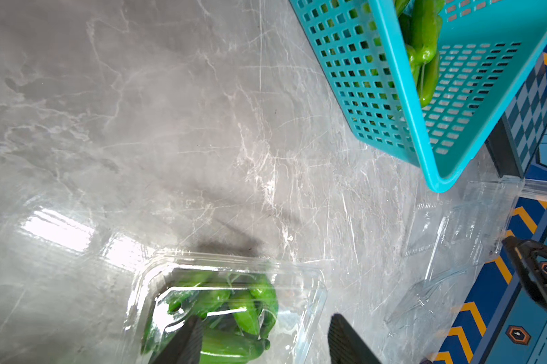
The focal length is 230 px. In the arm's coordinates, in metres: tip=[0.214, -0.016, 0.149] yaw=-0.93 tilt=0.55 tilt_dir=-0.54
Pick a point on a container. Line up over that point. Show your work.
Container: pixel (298, 291)
Where the gripper would land: (195, 222)
Error right in the image ≈ 0.121 m
Error up in the image ≈ -0.112 m
Image right, in the arm's axes = (cos(yaw), sin(yaw)) = (cos(-0.93), sin(-0.93)) = (0.598, -0.802)
Image up, in the arm's axes = (-sin(yaw), cos(yaw)) = (0.802, 0.598)
Move = error right × image right + error up × image up = 0.121 × (0.598, -0.802) + (-0.112) × (0.802, 0.598) = (-0.017, -0.164) m
Target = tip + move = (0.214, -0.016) + (-0.017, -0.164) = (0.197, -0.180) m
Distance to move = √((-0.017)² + (-0.164)²) = 0.165 m
Already lined up (within 0.02 m)? 0.165 ≥ 0.02, so no
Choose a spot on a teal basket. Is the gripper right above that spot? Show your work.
Teal basket: pixel (495, 34)
Where the gripper would land: (195, 222)
Error right in the image ≈ 0.354 m
Error up in the image ≈ 0.179 m
Image right, in the arm's axes = (cos(yaw), sin(yaw)) = (cos(-0.93), sin(-0.93)) = (0.598, -0.802)
Image up, in the arm's axes = (-sin(yaw), cos(yaw)) = (0.802, 0.598)
Move = error right × image right + error up × image up = 0.354 × (0.598, -0.802) + 0.179 × (0.802, 0.598) = (0.355, -0.177) m
Target = tip + move = (0.214, -0.016) + (0.355, -0.177) = (0.569, -0.193) m
Distance to move = √(0.355² + (-0.177)²) = 0.397 m
Lined up (within 0.02 m)? 0.397 ≥ 0.02, so no
